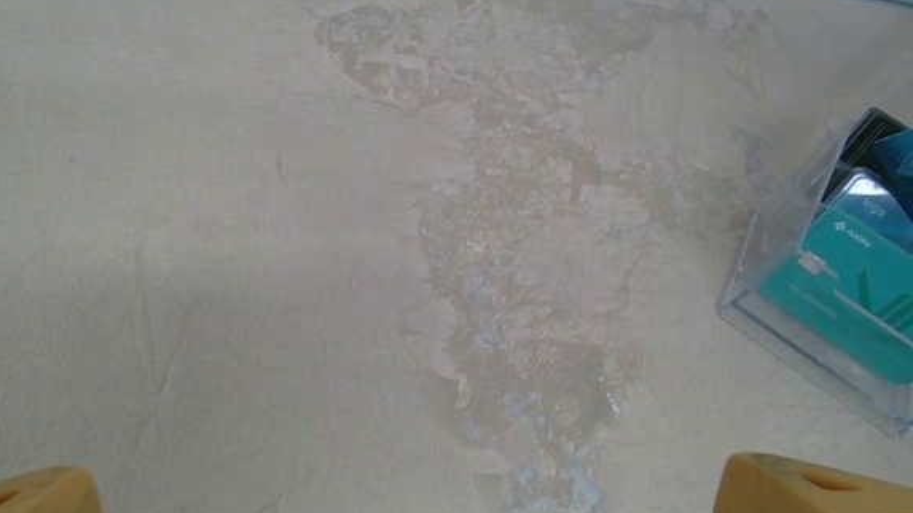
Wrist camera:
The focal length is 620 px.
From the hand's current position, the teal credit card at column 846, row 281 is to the right.
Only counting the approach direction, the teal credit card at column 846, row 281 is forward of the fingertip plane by 20.2cm.
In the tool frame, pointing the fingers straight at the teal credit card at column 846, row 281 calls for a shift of 22.1cm to the right and 7.1cm down.
